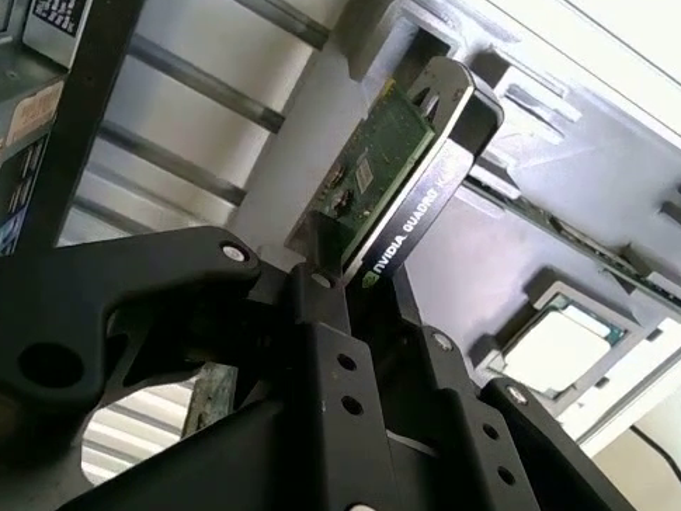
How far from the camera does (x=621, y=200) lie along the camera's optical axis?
0.828ft

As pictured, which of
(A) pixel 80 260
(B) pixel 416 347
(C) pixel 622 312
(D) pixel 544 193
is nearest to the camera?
(A) pixel 80 260

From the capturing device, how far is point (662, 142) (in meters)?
0.241

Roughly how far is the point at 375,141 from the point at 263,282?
0.055 metres

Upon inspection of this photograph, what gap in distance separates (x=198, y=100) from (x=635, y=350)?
25.8 centimetres

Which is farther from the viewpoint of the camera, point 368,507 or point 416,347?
point 416,347

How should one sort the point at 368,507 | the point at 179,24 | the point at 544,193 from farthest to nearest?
the point at 544,193 → the point at 179,24 → the point at 368,507

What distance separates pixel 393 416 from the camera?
11.0cm

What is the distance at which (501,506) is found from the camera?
74 mm

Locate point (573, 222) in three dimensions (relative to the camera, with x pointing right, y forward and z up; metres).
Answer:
(0.107, 0.258, 0.015)

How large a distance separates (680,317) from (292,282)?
0.217 metres

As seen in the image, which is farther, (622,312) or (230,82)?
(622,312)

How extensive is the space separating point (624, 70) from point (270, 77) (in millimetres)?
145

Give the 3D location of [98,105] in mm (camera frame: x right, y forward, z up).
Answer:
(-94, 214, 58)

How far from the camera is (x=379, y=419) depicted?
0.081 meters

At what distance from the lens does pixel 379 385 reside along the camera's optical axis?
0.123 meters

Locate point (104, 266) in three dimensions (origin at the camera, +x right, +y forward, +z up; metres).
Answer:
(-0.037, 0.085, -0.002)

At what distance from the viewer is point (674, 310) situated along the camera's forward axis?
0.253m

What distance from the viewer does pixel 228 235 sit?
0.114 metres

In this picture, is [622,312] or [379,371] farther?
[622,312]

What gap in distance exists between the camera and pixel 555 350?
0.275 metres

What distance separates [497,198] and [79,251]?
0.576 feet

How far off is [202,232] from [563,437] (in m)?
0.081
